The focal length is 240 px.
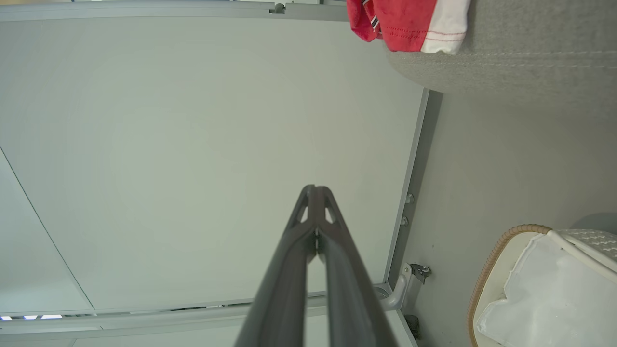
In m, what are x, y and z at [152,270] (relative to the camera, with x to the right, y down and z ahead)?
(-0.569, 0.285, 0.840)

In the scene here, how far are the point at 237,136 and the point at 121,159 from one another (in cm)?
33.3

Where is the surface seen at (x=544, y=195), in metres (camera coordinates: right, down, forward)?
(0.455, 0.008, 0.436)

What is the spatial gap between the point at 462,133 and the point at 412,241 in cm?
45.0

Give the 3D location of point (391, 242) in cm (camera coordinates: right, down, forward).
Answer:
(31.5, 19.5, 89.8)

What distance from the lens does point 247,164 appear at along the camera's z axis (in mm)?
707

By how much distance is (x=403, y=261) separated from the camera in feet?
3.219

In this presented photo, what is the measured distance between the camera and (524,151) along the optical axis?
47.8cm

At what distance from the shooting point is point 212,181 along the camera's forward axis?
71.7 centimetres

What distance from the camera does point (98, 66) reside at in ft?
1.793

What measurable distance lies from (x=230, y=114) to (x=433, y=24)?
55.7 cm

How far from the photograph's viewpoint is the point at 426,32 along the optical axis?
0.648ft

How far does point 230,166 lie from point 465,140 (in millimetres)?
675

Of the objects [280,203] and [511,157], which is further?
[280,203]

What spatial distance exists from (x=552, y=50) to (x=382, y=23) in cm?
14.6

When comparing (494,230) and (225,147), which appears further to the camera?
(225,147)

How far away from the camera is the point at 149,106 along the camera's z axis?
605mm

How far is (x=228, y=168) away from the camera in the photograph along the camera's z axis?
2.321 ft

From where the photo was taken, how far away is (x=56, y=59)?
52.6cm

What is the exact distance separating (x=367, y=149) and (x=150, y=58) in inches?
24.47

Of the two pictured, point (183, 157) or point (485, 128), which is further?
point (183, 157)
